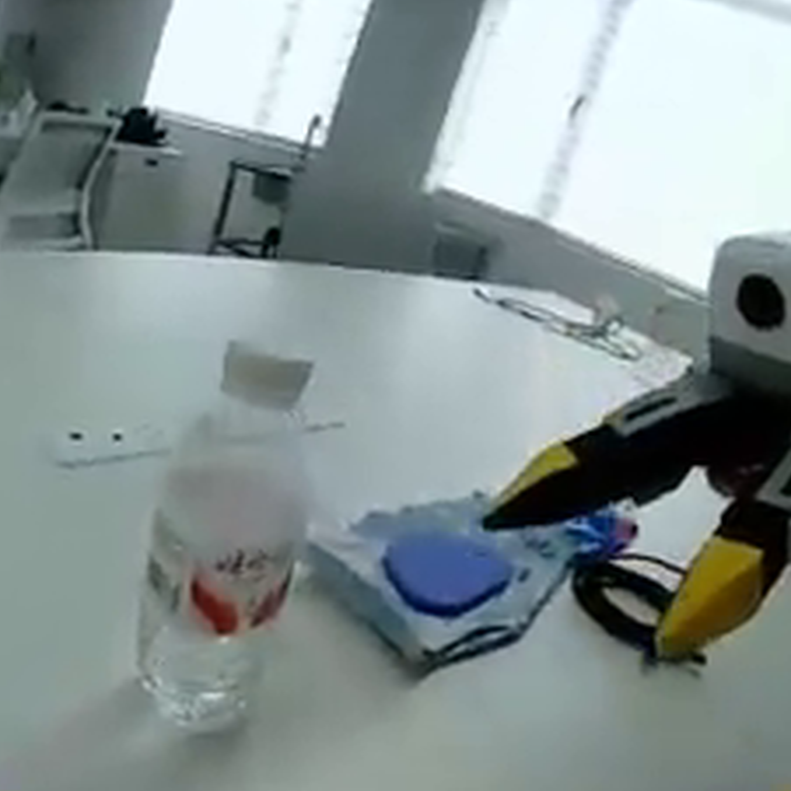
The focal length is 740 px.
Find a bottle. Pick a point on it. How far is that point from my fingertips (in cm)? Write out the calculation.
Where the fingertips would meet: at (393, 772), depth ≈ 12.4 cm
Bottle: at (222, 533), depth ≈ 26.6 cm
Forward = object depth - fingertip depth = 26.6 - 12.4 = 14.2 cm
Right of the fingertips ≈ -6.6 cm
Down from the fingertips ≈ -3.4 cm
Distance = √(forward² + right² + down²) = √(14.2² + (-6.6)² + (-3.4)²) = 16.0 cm
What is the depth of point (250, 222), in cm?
328.4
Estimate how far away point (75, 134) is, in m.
2.188
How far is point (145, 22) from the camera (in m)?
3.935
